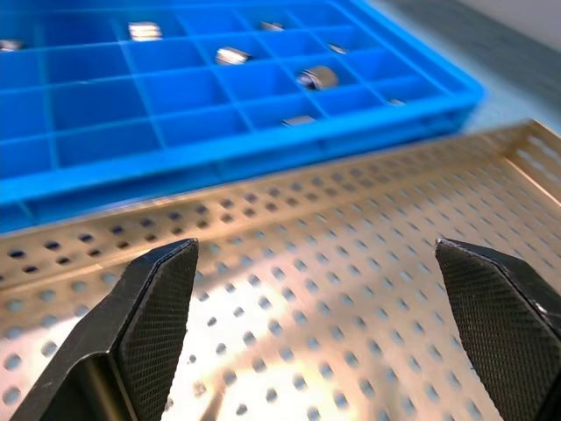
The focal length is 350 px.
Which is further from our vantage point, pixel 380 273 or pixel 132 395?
pixel 380 273

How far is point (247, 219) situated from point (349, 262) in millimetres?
67

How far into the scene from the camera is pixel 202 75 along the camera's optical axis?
0.256m

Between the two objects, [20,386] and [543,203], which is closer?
[20,386]

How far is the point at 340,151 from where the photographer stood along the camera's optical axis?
0.219 meters

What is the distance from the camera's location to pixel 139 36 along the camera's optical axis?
0.932ft

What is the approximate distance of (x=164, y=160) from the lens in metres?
0.163

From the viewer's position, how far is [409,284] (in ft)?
0.671

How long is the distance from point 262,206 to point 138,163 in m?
0.078

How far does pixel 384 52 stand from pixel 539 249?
206 mm

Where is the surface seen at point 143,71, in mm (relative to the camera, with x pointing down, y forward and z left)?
(-115, 281, 108)

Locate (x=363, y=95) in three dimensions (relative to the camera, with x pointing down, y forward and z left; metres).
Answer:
(-0.093, 0.274, -0.070)

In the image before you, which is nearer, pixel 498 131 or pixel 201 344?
pixel 201 344

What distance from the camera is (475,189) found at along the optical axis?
0.265m

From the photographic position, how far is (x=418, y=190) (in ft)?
0.833

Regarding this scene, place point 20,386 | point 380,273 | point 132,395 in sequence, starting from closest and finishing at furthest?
point 132,395 < point 20,386 < point 380,273

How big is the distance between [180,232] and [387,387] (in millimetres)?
133

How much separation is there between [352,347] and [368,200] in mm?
104

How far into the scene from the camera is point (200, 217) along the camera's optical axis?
19.5 centimetres

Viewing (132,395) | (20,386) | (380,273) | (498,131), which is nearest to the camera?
(132,395)

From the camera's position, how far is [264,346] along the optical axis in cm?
17.1

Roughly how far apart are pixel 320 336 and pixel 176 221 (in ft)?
0.319

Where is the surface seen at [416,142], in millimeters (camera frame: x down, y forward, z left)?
(-51, 251, -103)
